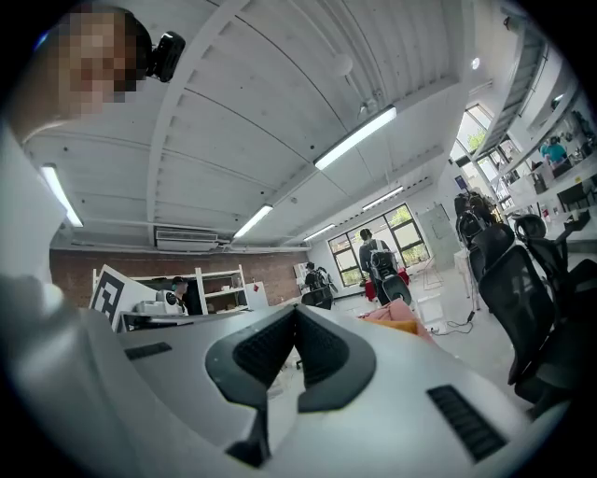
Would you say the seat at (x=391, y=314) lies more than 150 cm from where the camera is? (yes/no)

No

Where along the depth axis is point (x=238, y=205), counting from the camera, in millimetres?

It's 2556 mm away.

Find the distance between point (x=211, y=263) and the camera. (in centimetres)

About 327.9 cm.

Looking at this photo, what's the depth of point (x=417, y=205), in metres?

The depth is 3.901 m.

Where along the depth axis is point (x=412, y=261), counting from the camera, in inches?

163.3 in.

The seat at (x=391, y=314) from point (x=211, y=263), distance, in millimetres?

My estimate is 3826 mm.

